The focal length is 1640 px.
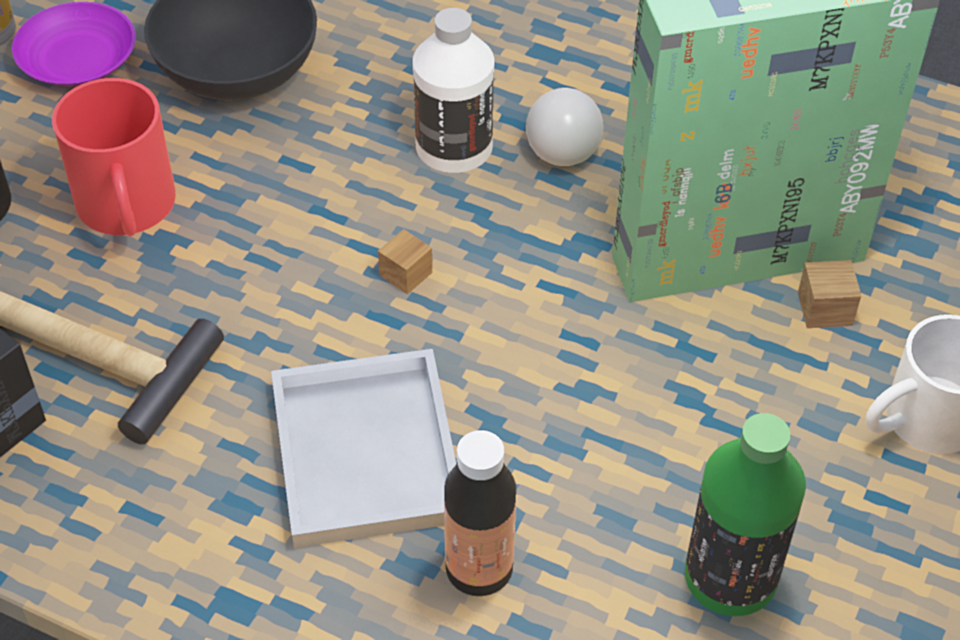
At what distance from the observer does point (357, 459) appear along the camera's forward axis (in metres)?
1.24

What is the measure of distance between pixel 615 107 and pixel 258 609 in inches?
22.86

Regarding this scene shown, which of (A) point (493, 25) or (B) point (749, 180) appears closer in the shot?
(B) point (749, 180)

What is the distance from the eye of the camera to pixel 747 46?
114.3 centimetres

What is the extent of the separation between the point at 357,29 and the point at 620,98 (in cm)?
25.9

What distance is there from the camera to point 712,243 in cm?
130.4

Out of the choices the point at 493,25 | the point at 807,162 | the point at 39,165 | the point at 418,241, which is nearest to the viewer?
the point at 807,162

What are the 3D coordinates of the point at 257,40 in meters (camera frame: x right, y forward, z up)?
(-0.207, 1.528, 0.260)

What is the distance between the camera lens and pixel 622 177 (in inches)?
50.76

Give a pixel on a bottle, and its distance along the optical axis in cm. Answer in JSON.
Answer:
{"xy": [479, 517], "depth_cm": 108.8}

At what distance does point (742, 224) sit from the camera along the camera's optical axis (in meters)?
1.29

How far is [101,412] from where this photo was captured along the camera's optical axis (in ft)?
4.16

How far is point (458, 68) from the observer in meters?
1.35

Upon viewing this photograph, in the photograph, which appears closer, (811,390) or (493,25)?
(811,390)

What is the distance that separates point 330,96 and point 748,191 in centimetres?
42.2

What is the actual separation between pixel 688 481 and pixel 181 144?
0.55 metres

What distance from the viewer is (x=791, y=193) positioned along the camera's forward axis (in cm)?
127.8

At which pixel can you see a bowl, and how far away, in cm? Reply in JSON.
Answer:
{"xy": [73, 43], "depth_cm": 152.5}

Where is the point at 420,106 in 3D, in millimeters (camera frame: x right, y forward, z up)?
(-50, 1388, 180)
